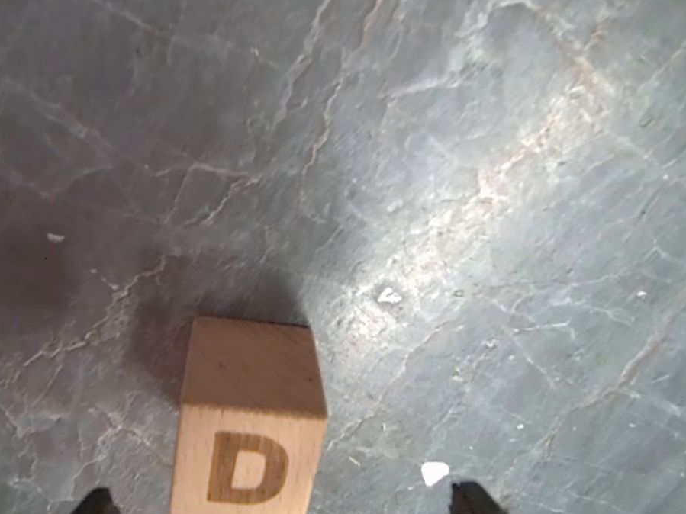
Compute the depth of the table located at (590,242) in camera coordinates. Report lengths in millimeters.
134 millimeters

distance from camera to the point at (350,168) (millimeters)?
115 millimeters

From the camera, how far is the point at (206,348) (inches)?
4.5 inches

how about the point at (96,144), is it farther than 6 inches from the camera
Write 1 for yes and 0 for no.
0

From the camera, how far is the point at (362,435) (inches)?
5.9 inches

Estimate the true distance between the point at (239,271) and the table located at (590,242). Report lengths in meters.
0.086 meters

